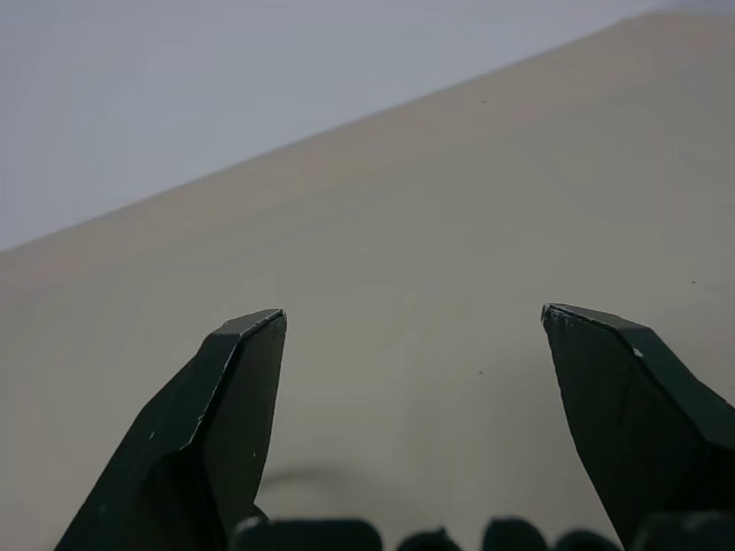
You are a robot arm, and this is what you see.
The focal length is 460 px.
<question>Estimate how far the spot at <575, 363> lies from the spot at <668, 414> in the physical scene.</question>
<answer>approx. 0.025 m</answer>
<question>The spot at <575, 363>: more than 0.15 m from the lens or not? Write 1 for yes and 0 for no.</question>
<answer>0</answer>
<question>Tell me if the spot at <579, 341> is farther away than the spot at <668, 414>. Write 1 for yes and 0 for no.</question>
<answer>1</answer>
<question>How far from the spot at <628, 344> is the spot at <633, 352>?</question>
<answer>approx. 0.002 m</answer>
<question>how far the spot at <579, 341> from the spot at <609, 400></question>
<answer>approx. 0.014 m</answer>
<question>The spot at <609, 400> — depth?</question>
<answer>approx. 0.076 m</answer>
